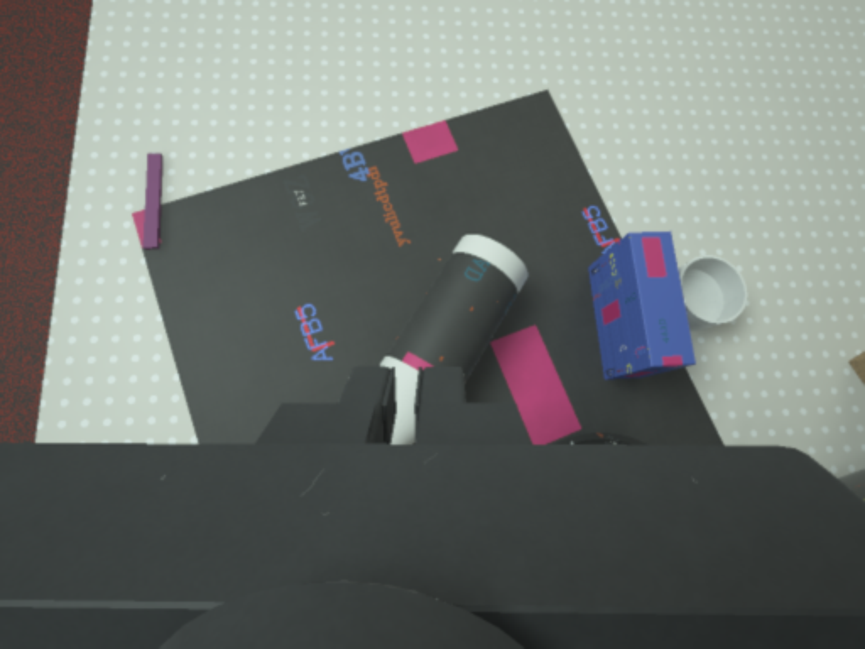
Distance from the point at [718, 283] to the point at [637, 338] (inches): 4.8 in
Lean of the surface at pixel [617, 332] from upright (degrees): 0°
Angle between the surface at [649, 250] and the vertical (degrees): 90°
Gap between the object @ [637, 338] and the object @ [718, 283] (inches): 0.9 in
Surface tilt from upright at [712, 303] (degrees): 90°
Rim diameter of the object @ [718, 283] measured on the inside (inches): 1.9 in
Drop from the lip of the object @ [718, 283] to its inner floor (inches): 0.9 in
